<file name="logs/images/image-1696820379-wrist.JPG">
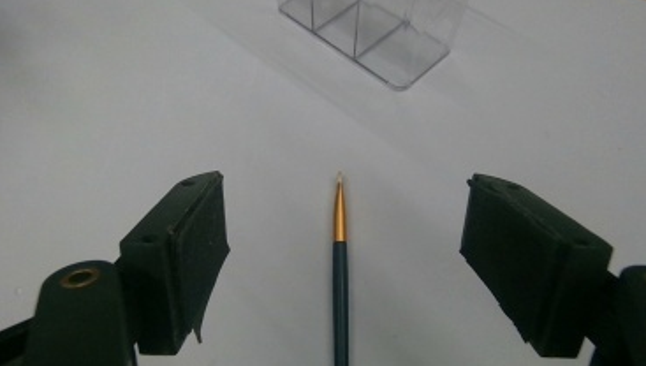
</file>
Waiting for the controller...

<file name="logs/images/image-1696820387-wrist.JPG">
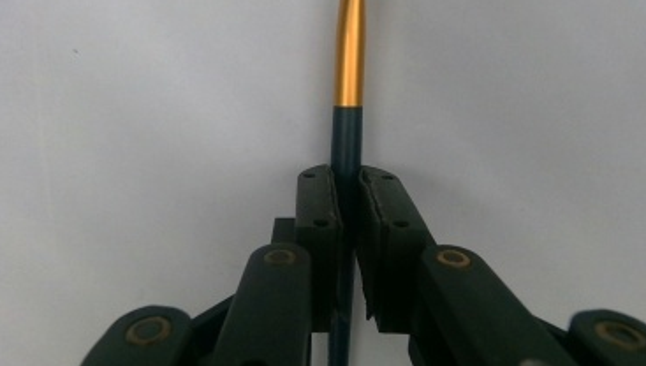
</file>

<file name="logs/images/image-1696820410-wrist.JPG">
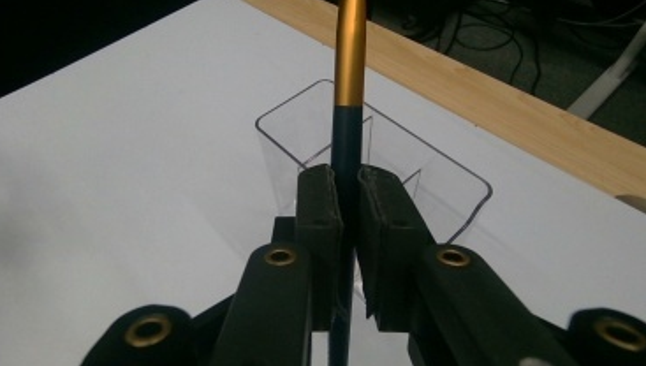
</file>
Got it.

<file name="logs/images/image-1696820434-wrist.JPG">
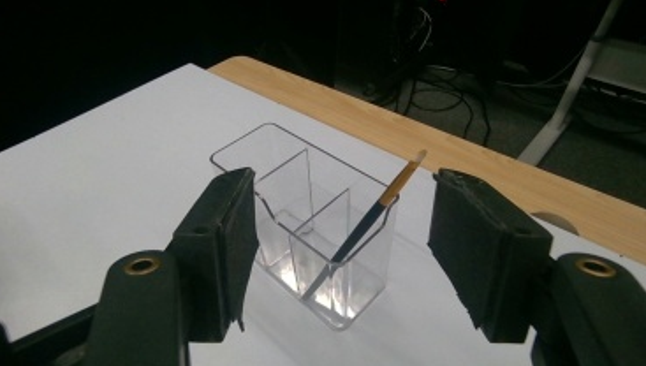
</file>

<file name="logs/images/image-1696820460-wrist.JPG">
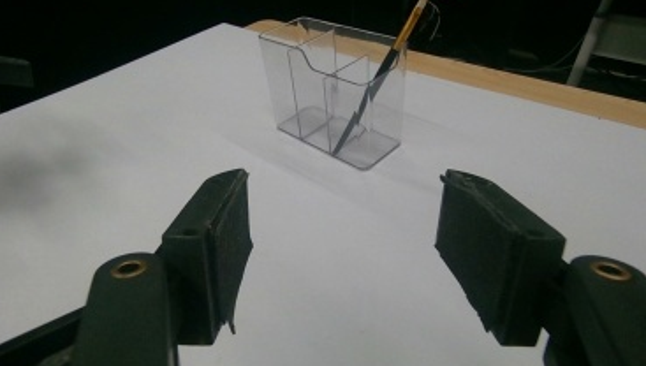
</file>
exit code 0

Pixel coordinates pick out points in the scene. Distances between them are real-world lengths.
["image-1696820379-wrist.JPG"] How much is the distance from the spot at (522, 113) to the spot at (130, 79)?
267 mm.
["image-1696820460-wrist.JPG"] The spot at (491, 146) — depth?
364 mm.
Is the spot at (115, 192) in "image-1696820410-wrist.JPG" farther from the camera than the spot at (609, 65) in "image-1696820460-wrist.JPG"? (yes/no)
No.
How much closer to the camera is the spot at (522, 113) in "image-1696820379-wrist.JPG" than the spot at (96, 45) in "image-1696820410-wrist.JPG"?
360 mm.
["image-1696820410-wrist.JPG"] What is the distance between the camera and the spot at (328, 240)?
80 mm.
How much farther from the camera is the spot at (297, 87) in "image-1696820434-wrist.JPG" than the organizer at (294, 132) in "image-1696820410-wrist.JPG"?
337 mm.
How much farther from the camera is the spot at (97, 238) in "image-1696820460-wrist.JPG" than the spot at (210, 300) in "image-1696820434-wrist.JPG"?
242 mm.
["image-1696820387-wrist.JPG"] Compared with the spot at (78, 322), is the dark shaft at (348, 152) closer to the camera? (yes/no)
Yes.
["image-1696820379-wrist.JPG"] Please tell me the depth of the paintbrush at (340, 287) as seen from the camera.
190 mm.
